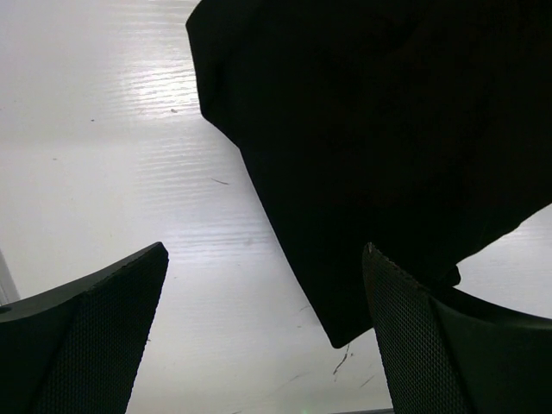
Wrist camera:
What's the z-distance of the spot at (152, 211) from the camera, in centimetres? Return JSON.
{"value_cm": 25.0}

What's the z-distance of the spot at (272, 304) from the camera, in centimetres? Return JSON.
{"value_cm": 28.2}

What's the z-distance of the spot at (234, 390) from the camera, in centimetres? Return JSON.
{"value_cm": 31.5}

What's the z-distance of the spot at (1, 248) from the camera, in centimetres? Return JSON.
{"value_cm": 25.6}

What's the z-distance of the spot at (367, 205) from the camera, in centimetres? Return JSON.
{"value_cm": 24.6}

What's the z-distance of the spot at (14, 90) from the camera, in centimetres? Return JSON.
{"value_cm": 21.8}

